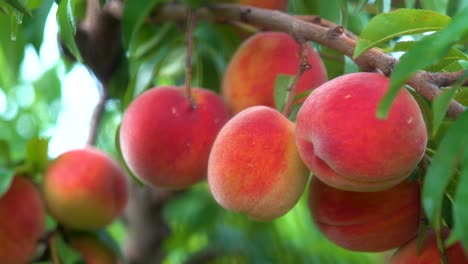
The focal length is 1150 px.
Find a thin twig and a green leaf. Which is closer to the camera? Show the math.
Thin twig: at (189, 55), depth ≈ 78.5 cm
Green leaf: at (398, 26), depth ≈ 64.8 cm
Depths: 64.8 < 78.5
Closer to the camera: green leaf
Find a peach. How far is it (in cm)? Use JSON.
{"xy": [360, 134], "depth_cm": 60.9}
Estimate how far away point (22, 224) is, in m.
0.849
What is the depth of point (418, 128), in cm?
61.2
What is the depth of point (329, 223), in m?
0.702
